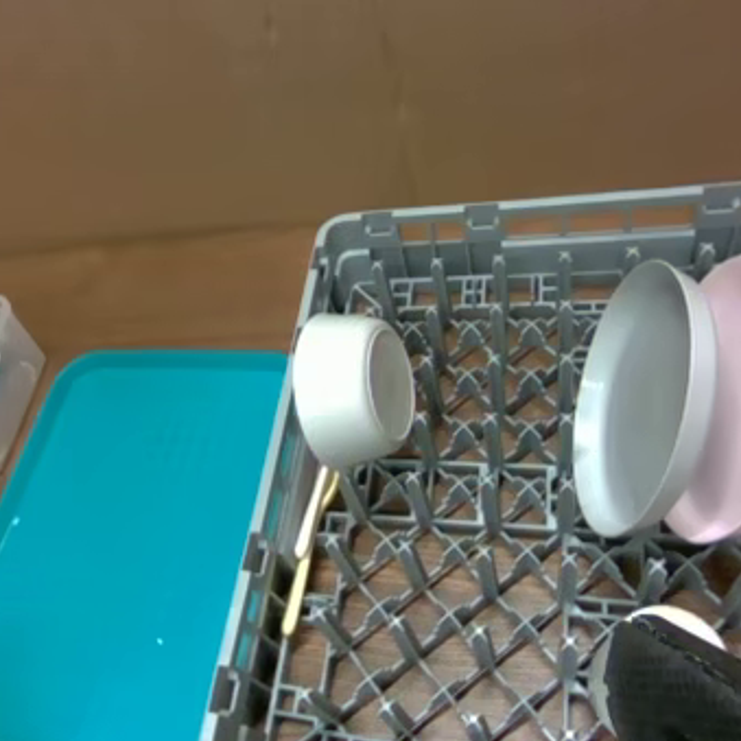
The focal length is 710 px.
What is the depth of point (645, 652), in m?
0.086
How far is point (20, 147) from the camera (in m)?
0.838
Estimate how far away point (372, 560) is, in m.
0.567
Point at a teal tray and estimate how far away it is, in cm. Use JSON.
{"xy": [95, 593], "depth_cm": 64.2}
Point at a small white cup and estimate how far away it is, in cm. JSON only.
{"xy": [353, 374], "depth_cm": 47.5}
